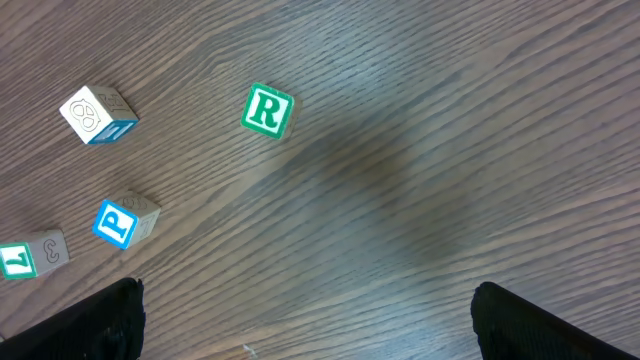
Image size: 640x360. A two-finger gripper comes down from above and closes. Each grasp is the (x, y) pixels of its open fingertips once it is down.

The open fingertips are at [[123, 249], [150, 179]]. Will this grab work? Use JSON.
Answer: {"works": true}

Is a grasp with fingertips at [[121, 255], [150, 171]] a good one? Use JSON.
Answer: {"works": true}

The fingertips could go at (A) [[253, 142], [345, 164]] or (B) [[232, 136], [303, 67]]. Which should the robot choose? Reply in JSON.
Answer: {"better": "B", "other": "slips"}

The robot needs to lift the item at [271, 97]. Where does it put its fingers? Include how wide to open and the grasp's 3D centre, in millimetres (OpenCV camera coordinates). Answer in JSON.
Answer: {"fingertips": [[242, 98], [309, 125]], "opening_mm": 52, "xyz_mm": [-29, -47, 231]}

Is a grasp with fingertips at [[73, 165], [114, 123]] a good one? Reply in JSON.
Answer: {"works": false, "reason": "finger_hits_object"}

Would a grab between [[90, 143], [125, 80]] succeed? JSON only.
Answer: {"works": true}

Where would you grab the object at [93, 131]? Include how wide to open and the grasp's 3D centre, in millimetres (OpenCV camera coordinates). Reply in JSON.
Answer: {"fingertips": [[84, 145], [140, 88]], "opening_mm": 67, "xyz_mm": [-157, -46, 246]}

